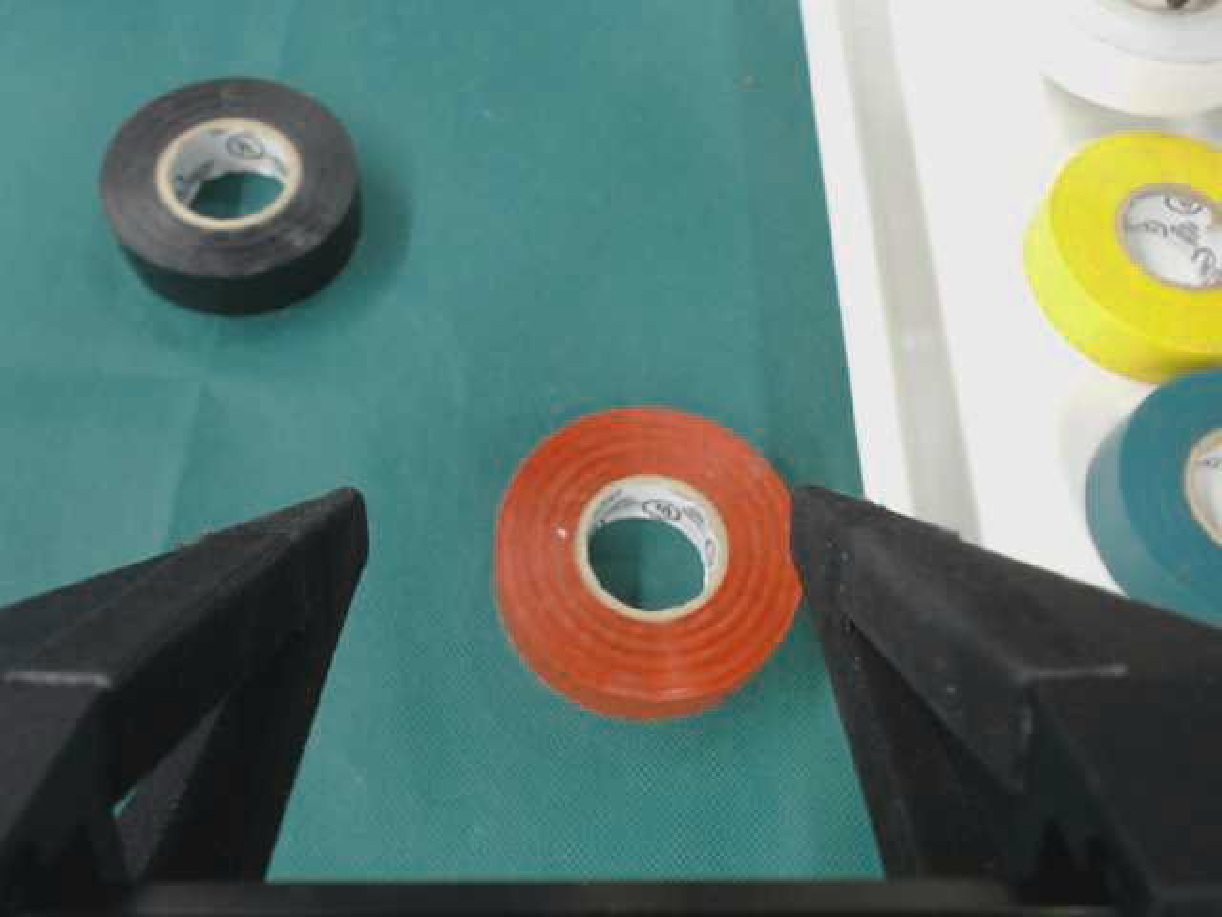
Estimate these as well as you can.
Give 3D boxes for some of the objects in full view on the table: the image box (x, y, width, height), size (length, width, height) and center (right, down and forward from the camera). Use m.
1. black tape roll: [101, 78, 258, 237]; [0.064, 0.063, 0.019]; [-0.100, -0.068, 0.332] m

